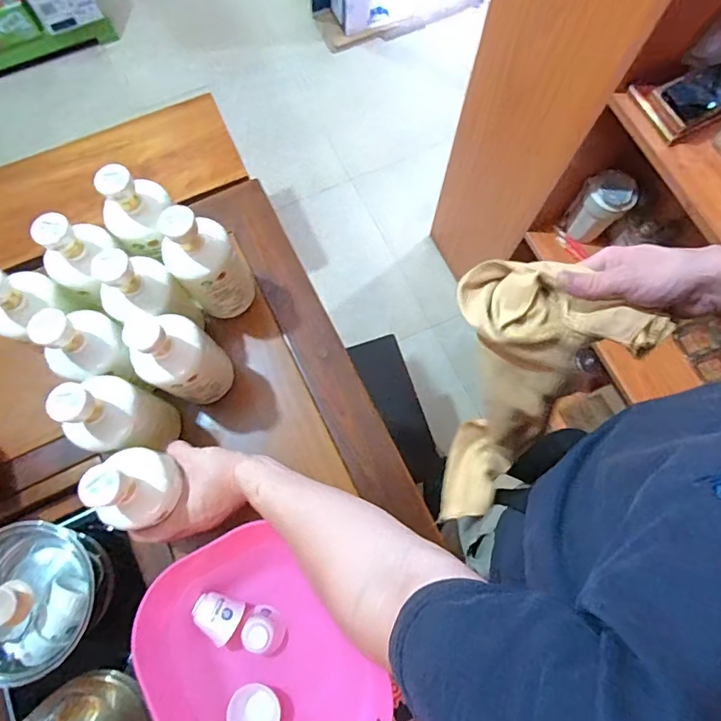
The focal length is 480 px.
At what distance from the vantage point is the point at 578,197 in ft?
3.207

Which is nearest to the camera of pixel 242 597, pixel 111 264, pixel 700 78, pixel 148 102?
pixel 111 264

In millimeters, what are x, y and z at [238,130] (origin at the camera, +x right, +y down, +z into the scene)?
(-427, -805, 1670)

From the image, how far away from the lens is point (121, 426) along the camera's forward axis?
516 mm

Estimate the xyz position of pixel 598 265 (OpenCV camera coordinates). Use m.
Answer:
(0.216, -0.086, 0.433)

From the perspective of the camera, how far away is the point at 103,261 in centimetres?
50.2

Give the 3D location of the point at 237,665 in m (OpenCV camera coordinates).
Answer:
(-0.140, 0.347, 0.544)

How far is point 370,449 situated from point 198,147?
947 millimetres

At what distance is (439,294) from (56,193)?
1.071 metres

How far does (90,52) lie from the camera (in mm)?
1827

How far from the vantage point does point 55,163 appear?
1.148 meters

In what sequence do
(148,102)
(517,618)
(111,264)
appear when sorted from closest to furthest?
(517,618) → (111,264) → (148,102)

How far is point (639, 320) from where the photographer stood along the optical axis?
0.420 meters

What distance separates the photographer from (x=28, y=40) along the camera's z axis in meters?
1.786

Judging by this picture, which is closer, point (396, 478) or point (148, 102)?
point (396, 478)

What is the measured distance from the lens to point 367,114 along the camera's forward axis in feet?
5.747

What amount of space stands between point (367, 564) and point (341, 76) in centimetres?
187.0

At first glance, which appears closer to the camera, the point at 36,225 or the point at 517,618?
the point at 517,618

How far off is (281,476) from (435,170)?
1516 millimetres

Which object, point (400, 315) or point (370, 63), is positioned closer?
point (400, 315)

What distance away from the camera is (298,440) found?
0.643 metres

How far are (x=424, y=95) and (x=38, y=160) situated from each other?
1314mm

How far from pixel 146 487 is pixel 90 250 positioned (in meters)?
0.282
